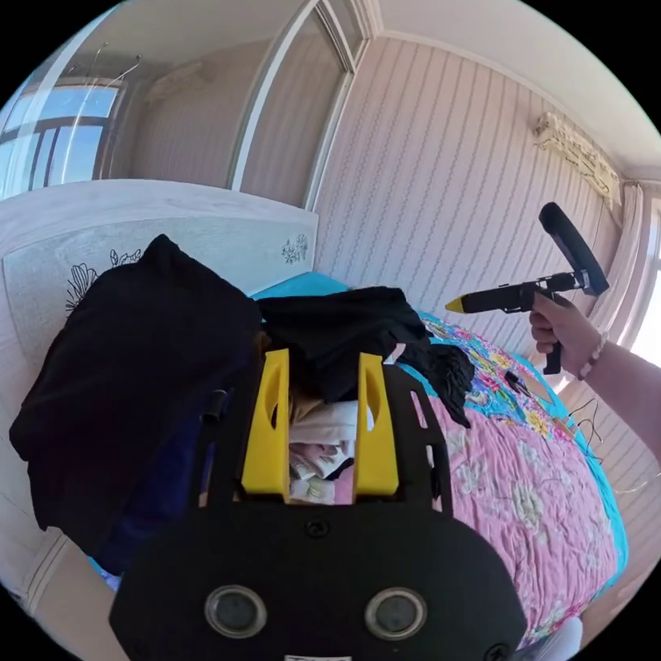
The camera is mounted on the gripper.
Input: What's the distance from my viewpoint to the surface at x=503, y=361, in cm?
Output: 150.8 centimetres
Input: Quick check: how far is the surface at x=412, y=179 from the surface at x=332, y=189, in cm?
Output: 68.5 centimetres
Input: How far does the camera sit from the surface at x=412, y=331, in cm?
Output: 34.2 centimetres
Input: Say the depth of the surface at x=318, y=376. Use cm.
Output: 26.0 centimetres
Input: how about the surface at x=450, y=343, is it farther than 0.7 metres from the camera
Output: Yep
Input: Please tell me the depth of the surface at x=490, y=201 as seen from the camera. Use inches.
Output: 54.7 inches
